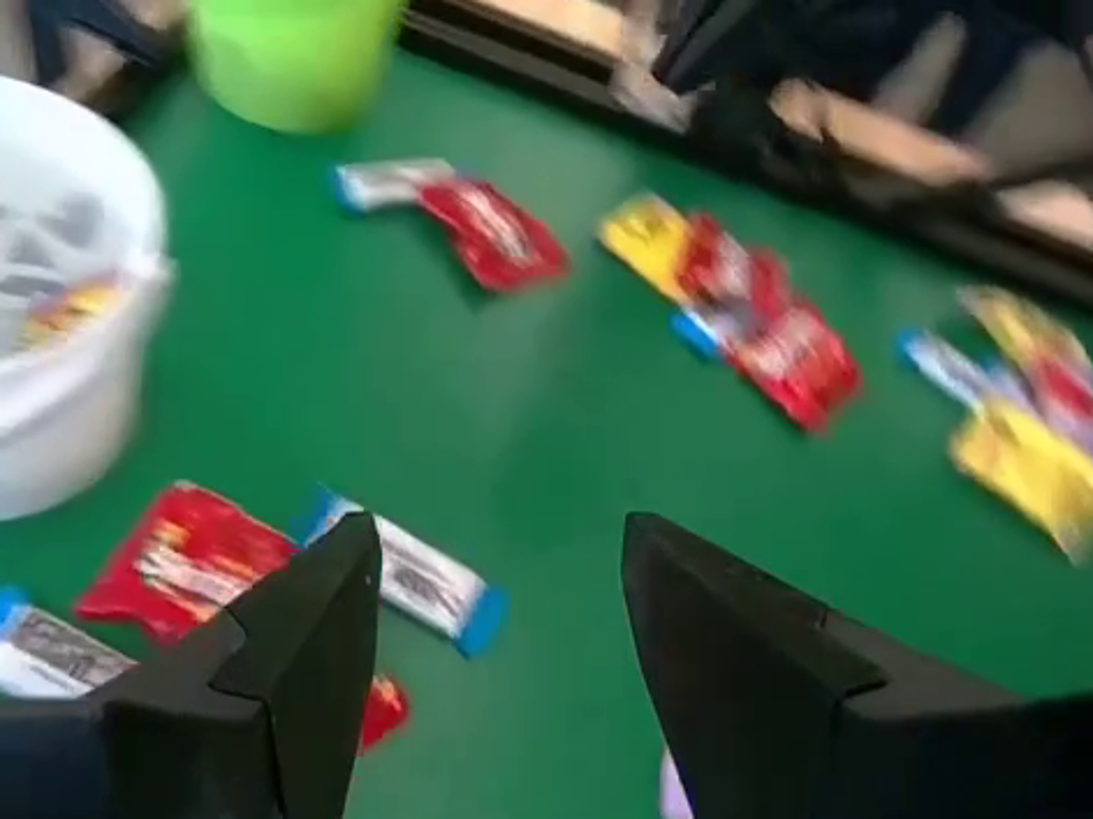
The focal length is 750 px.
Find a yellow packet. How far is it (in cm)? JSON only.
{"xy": [1010, 452], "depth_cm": 44.7}
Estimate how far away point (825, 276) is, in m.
0.518
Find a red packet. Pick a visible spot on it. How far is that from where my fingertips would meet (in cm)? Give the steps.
Where the fingertips would meet: at (512, 552), depth: about 11.0 cm
Red packet: at (512, 253), depth: about 44.6 cm
Ahead = object depth - fingertip depth = 44.6 - 11.0 = 33.6 cm
Right of the fingertips: about 3.1 cm
Down from the fingertips: about -11.9 cm
Straight-line distance = sqrt(ahead^2 + right^2 + down^2) = sqrt(33.6^2 + 3.1^2 + (-11.9)^2) = 35.8 cm
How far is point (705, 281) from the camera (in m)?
0.463
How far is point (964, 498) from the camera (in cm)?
43.1
